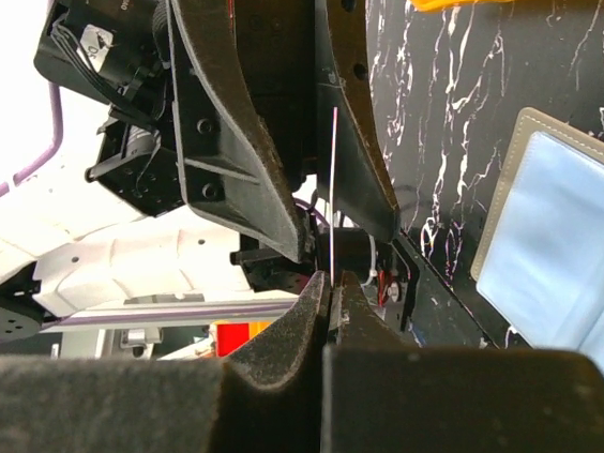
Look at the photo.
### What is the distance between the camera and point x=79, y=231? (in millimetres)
387 millimetres

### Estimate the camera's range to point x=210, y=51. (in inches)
7.2 inches

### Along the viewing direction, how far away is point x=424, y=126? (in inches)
15.2 inches

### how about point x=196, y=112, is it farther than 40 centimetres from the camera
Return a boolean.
false

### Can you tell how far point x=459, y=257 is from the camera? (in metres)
0.321 metres

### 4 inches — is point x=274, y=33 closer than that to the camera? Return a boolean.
false

